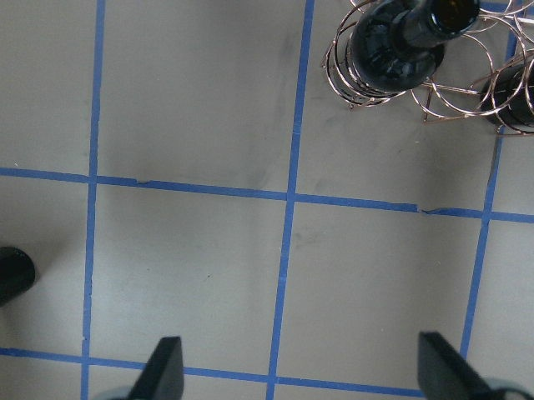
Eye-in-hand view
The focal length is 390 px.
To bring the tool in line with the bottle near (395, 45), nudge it right.
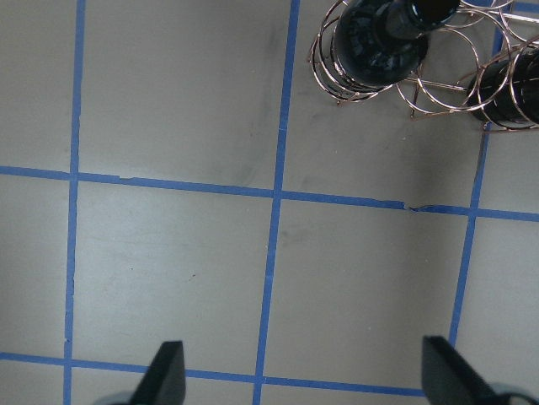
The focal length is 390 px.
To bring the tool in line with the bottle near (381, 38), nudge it right.
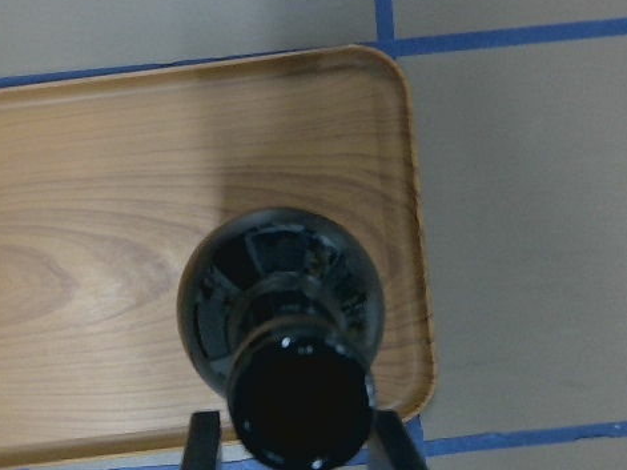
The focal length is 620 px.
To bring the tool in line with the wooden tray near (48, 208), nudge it left.
